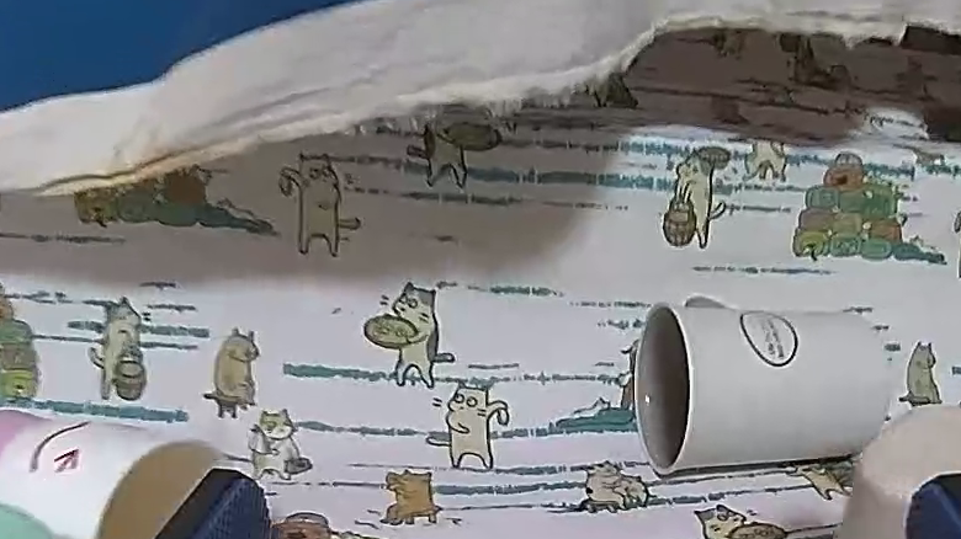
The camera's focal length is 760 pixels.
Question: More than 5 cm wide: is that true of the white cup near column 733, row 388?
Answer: Yes

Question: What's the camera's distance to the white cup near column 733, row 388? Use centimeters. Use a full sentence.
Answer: The z-distance from the camera to the white cup near column 733, row 388 is 32 cm.

